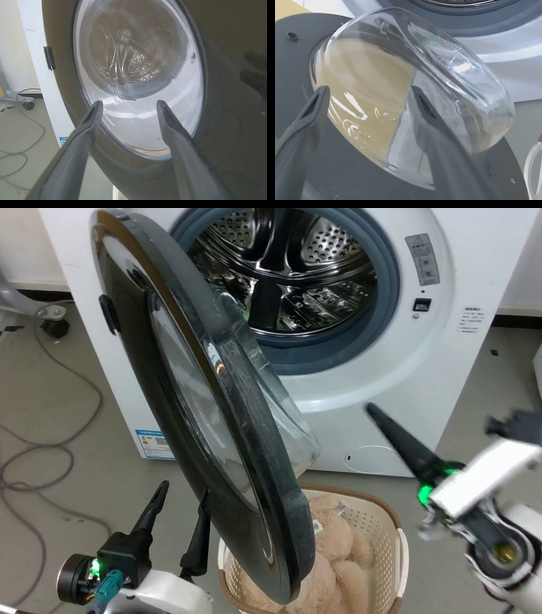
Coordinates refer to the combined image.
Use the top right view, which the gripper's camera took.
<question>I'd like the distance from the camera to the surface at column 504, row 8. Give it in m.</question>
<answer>0.385 m</answer>
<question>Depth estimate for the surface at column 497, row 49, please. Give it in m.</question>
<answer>0.467 m</answer>
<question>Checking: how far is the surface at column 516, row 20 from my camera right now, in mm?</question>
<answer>392 mm</answer>
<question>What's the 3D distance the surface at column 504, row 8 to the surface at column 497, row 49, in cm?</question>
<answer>10.1 cm</answer>
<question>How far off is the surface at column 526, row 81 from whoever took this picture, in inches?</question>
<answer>21.3 in</answer>
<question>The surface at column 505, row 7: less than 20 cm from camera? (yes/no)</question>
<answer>No</answer>
